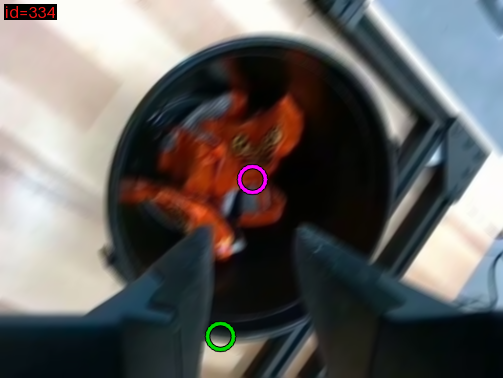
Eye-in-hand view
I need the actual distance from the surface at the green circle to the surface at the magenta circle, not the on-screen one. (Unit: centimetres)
Around 10.7 cm.
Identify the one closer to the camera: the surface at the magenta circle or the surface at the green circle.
It looks like the surface at the green circle is nearer.
